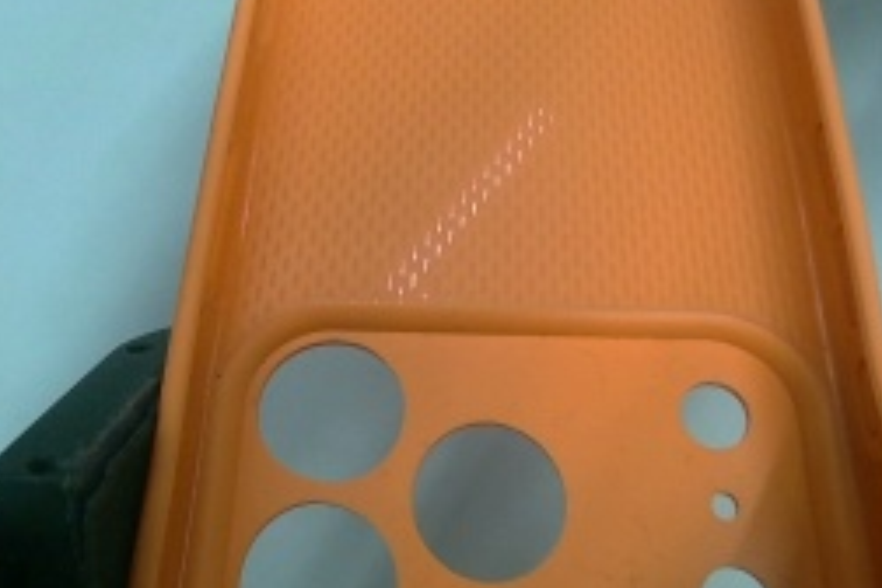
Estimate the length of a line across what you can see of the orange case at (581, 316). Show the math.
Actual span ≈ 7.4 cm
Opposite edges: (180, 316), (880, 316)
Apparent span = 880 - 180 = 700 px
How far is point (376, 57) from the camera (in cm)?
9.8
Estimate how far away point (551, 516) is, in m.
0.157
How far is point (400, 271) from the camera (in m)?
0.085
